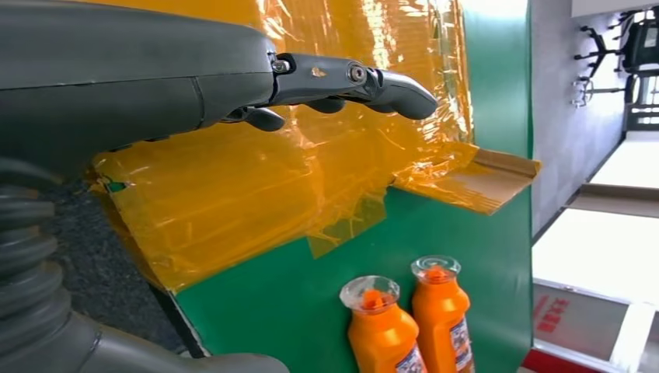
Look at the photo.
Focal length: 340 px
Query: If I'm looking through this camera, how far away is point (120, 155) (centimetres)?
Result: Roughly 22.6 cm.
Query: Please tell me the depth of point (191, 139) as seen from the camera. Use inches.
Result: The depth is 10.2 in.
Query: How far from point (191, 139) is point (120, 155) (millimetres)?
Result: It's about 50 mm.
